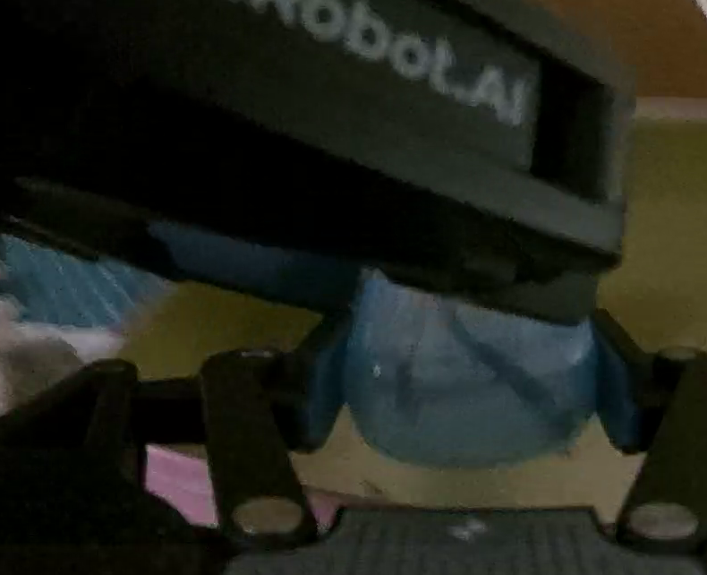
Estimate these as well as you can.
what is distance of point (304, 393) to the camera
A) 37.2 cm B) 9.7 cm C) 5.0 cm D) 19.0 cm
B)
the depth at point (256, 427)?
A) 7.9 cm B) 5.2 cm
A)
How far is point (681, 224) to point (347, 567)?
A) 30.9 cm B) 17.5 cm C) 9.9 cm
A)
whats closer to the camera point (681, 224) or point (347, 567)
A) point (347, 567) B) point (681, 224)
A)
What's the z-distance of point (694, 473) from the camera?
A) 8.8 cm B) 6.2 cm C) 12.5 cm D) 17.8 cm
B)
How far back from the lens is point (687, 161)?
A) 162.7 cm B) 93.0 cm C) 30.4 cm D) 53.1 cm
C)
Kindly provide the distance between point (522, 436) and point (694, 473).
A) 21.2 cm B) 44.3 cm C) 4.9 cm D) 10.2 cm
C)
